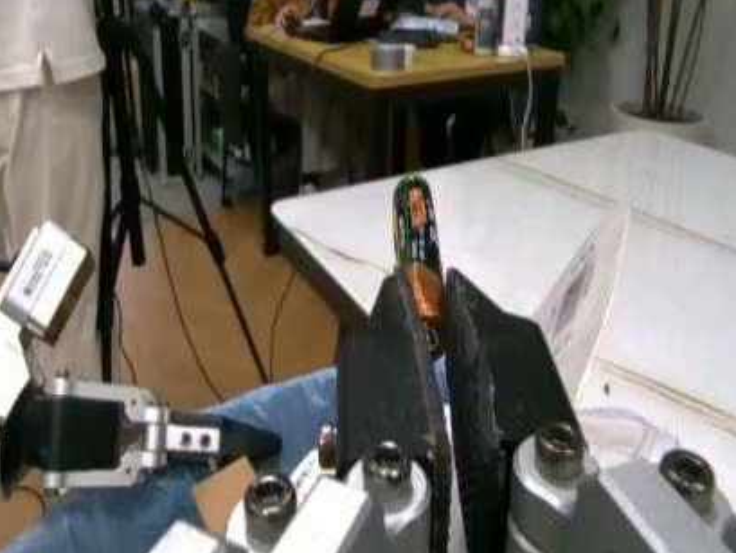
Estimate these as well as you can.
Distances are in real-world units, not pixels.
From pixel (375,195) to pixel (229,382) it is 125 cm.
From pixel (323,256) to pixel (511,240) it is 24 cm.
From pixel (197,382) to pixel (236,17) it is 151 cm.
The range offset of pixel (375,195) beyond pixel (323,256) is 14 cm.
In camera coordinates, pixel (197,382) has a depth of 197 cm.
